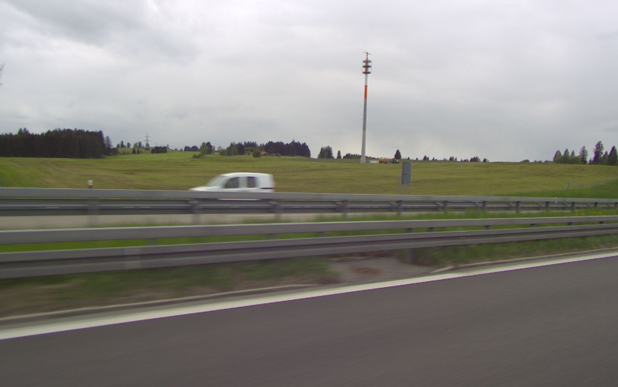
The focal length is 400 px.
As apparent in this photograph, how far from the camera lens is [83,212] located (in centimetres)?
779

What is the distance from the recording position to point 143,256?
562 centimetres

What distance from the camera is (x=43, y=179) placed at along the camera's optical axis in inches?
1848

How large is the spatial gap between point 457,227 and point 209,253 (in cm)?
652

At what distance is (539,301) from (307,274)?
3.47 metres

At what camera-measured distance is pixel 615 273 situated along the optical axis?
8441mm

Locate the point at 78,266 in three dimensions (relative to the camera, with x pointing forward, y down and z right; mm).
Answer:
(5117, 902, -2981)

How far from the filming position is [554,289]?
686cm

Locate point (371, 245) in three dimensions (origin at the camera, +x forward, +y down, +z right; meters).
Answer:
(7.74, 0.95, 1.19)

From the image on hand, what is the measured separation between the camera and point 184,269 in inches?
235

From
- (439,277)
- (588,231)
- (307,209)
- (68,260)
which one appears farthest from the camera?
(588,231)

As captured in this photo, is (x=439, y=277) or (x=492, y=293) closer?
(x=492, y=293)

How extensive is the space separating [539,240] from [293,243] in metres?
7.49

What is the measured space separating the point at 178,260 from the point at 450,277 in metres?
4.91

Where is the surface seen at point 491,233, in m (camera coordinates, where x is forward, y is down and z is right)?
(9.66, 0.90, 4.33)

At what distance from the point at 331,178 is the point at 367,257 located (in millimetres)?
69256

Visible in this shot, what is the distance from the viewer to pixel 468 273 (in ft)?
26.5

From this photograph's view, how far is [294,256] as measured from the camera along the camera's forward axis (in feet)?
22.6

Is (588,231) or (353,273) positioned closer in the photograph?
(353,273)

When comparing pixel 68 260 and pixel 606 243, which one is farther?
pixel 606 243

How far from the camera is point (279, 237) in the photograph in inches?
294

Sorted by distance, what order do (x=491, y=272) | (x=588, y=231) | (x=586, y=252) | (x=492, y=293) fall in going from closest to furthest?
(x=492, y=293)
(x=491, y=272)
(x=586, y=252)
(x=588, y=231)

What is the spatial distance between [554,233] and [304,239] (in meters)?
7.99
